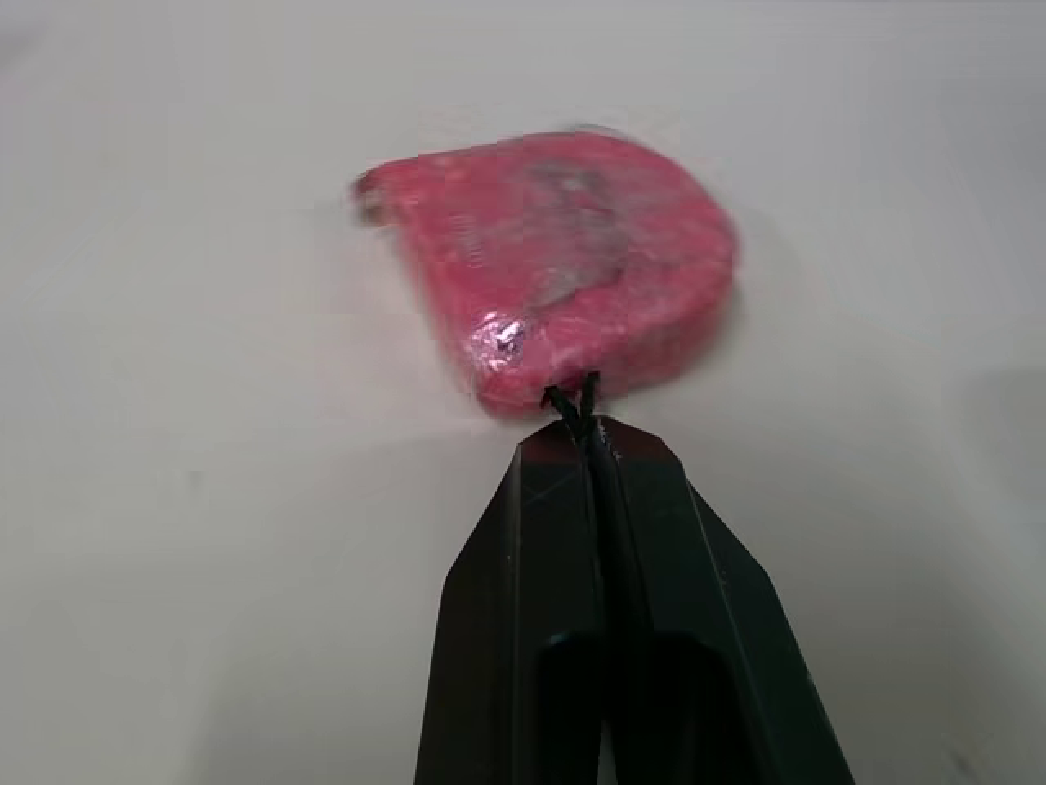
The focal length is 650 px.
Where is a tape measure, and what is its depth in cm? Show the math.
Position in the image: (564, 262)
Endpoints: (421, 297), (731, 224)
Span in pixels = √((731 − 421)² + (297 − 224)²) = 318 px
True span ≈ 5.6 cm
Depth = focal length × true span ÷ span in pixels = 650 × 5.6 ÷ 318 = 11.4 cm
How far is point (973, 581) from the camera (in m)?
0.09
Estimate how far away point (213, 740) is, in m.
0.07
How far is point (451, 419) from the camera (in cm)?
9.8
